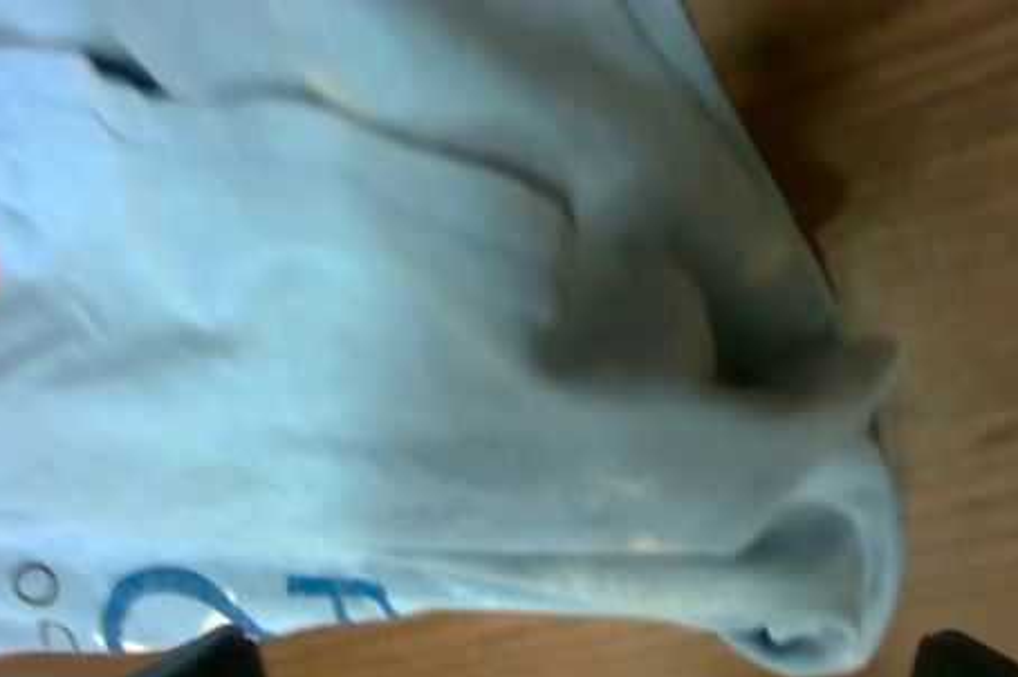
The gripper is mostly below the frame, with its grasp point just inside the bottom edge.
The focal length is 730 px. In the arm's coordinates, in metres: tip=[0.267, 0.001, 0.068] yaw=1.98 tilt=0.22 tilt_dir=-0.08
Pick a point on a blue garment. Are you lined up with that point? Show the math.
Blue garment: pixel (391, 236)
Going straight down, the gripper lands at: (615, 430)
Error right in the image ≈ -0.041 m
Error up in the image ≈ 0.033 m
Image right, in the arm's axes = (cos(yaw), sin(yaw)) = (cos(1.98), sin(1.98)) = (-0.398, 0.917)
Image up, in the arm's axes = (-sin(yaw), cos(yaw)) = (-0.917, -0.398)
Move = error right * image right + error up * image up = -0.041 * (-0.398, 0.917) + 0.033 * (-0.917, -0.398) = (-0.014, -0.051) m
Goal = tip + move = (0.267, 0.001) + (-0.014, -0.051) = (0.253, -0.050) m
Length of the move = sqrt((-0.014)^2 + (-0.051)^2) = 0.053 m
Lined up (within 0.02 m)? 0.053 >= 0.02, so no
